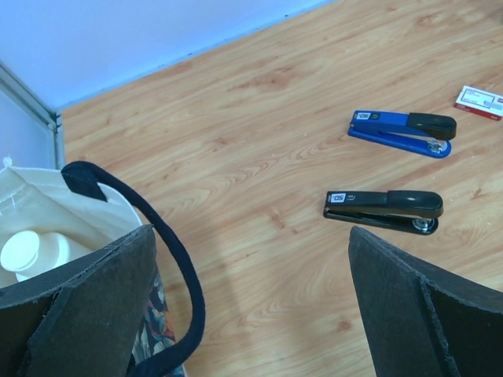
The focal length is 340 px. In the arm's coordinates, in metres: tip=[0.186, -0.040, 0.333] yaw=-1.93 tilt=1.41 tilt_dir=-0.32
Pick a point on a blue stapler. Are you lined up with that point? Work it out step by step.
Blue stapler: pixel (418, 133)
Where the gripper would land if lowered straight down: (302, 329)
Gap right in the image ≈ 0.184 m
Gap up in the image ≈ 0.256 m
Image right, in the arm's axes = (cos(yaw), sin(yaw)) = (cos(-1.93), sin(-1.93)) = (-0.352, -0.936)
Image up, in the arm's axes = (-sin(yaw), cos(yaw)) = (0.936, -0.352)
Move = gap right * image right + gap up * image up = 0.184 * (-0.352, -0.936) + 0.256 * (0.936, -0.352) = (0.175, -0.262) m
New position = tip + move = (0.186, -0.040) + (0.175, -0.262) = (0.361, -0.302) m
Length of the move = sqrt(0.175^2 + (-0.262)^2) = 0.315 m
Lined up (within 0.02 m)? 0.315 >= 0.02, so no
